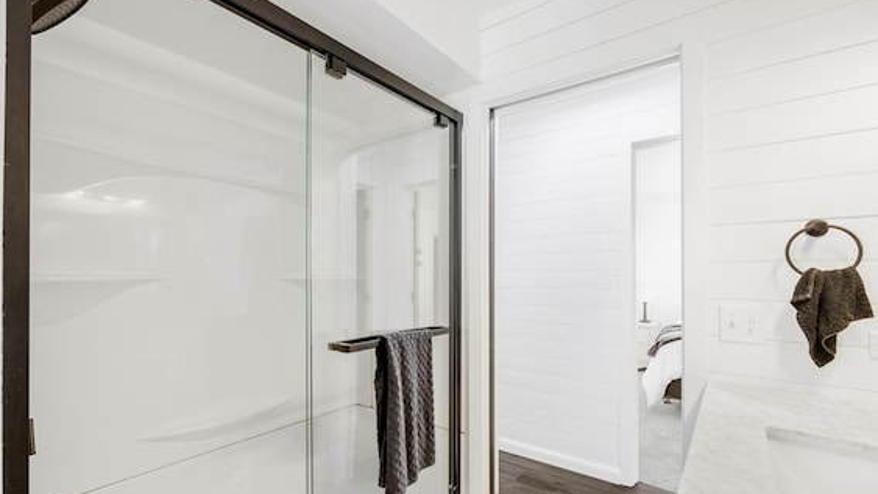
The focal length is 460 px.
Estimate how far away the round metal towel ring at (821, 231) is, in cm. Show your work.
Edges: (783, 247), (863, 247)
True size ≈ 24.1 cm
Apparent size = 863 − 783 = 80 px
Distance from the camera = focal length × true size / apparent size = 460 × 24.1 / 80 = 138.6 cm
